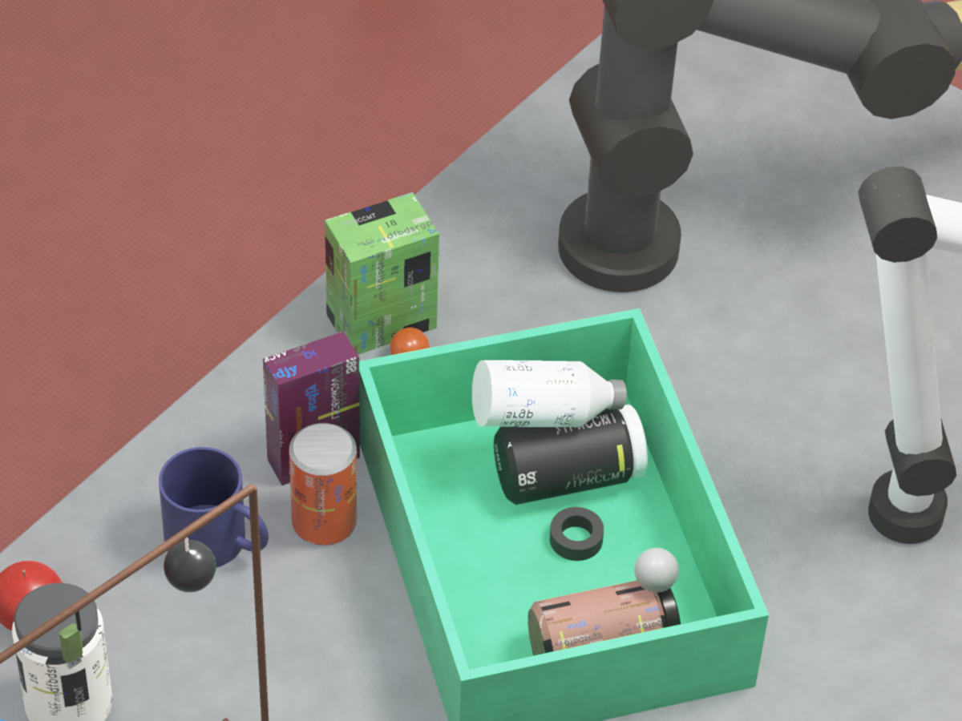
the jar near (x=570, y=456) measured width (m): 0.07
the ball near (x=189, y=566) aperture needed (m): 0.04
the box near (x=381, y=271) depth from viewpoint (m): 2.86
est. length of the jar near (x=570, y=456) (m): 0.15
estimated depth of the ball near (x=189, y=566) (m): 2.22
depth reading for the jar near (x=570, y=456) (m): 2.76
